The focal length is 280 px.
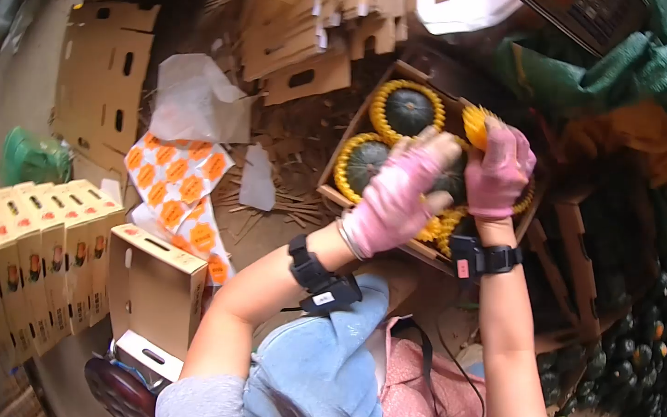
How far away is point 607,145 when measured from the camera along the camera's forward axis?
12.36 inches

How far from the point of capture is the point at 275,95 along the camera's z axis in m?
0.48

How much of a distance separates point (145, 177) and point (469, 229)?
0.64 m

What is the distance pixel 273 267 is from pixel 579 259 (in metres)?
0.47

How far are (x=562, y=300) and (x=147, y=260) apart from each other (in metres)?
0.86

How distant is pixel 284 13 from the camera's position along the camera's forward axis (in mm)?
384

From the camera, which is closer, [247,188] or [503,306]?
[503,306]

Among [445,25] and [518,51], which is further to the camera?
[445,25]

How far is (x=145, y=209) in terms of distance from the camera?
49.8 centimetres

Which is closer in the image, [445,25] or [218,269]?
[445,25]

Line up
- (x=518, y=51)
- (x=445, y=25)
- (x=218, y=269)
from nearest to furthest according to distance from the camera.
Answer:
(x=518, y=51) < (x=445, y=25) < (x=218, y=269)

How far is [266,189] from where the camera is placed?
0.55 meters

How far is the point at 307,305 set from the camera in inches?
13.40

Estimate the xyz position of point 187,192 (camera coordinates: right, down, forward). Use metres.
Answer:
(-0.284, -0.029, 0.496)

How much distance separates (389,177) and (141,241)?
1.495ft

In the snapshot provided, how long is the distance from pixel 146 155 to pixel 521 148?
693mm

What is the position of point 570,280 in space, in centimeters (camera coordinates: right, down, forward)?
(43.7, 14.1, 37.9)

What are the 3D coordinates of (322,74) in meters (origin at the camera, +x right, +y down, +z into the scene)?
(-0.020, -0.196, 0.382)

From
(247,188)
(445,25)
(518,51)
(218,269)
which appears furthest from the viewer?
(247,188)

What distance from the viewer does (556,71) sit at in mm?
240

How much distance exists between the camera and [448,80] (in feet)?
1.41

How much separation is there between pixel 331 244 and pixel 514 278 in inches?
9.26

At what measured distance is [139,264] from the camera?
501 mm
